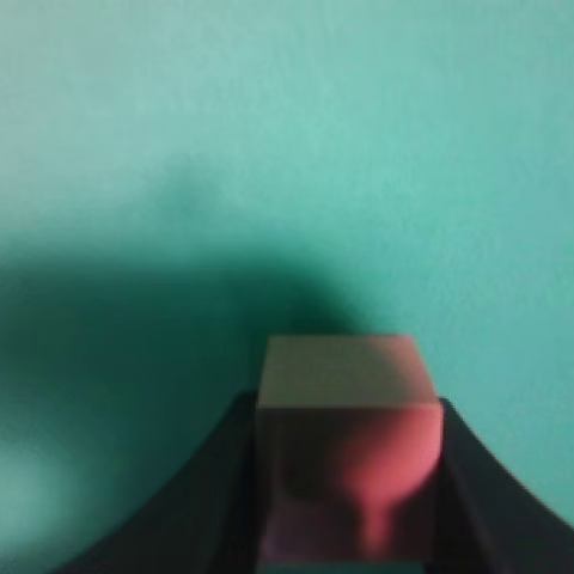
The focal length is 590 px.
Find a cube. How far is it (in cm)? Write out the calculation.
Location: (349, 415)
Edges: (257, 449), (440, 449)
Size in the image = 440 − 257 = 183 px
Real size ≈ 2.9 cm
Depth = focal length × real size / size in the image = 590 × 2.9 / 183 = 9.3 cm
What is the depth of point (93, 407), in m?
0.132
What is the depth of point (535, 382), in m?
0.143
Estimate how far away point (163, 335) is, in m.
0.130
